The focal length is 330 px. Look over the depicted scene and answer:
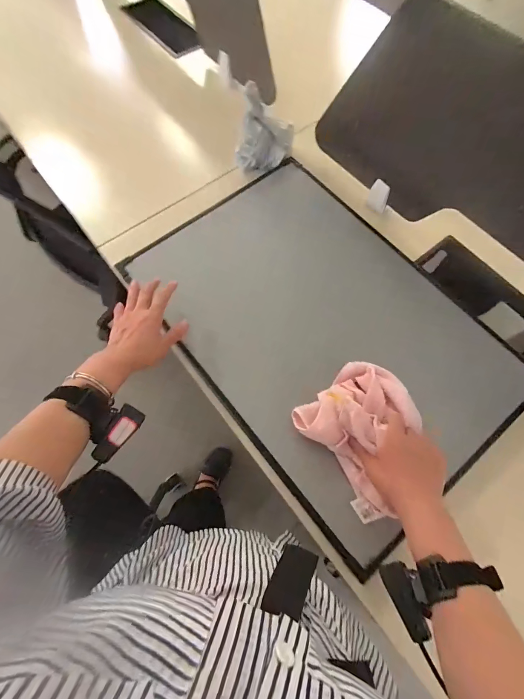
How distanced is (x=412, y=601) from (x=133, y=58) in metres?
1.437

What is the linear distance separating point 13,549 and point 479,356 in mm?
647

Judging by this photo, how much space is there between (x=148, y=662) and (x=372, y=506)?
1.133 ft

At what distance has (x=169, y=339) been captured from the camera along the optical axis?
480mm

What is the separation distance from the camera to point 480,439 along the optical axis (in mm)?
491

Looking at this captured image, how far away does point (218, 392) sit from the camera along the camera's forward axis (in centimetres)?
51.9

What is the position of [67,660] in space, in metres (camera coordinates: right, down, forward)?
(-0.090, 0.144, 0.152)

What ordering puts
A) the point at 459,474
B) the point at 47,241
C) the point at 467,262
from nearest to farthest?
the point at 459,474 < the point at 467,262 < the point at 47,241

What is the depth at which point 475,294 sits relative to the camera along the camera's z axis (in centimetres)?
78.4

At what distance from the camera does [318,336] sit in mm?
692

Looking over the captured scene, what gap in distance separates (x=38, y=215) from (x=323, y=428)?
108.1 cm

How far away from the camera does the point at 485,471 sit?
496 mm

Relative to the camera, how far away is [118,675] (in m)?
0.157

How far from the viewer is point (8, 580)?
26.9cm

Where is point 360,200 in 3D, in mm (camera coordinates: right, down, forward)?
(197, -298, 654)

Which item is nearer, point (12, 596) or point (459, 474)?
point (12, 596)

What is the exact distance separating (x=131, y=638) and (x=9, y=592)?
6.92 inches

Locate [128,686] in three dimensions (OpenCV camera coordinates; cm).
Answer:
(-6.3, 15.9, 15.5)

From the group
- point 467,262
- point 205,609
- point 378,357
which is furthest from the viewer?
point 467,262

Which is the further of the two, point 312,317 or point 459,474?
point 312,317

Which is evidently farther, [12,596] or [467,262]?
[467,262]

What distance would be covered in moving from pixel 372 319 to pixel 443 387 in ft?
0.592

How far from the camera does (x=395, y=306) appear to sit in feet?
2.113
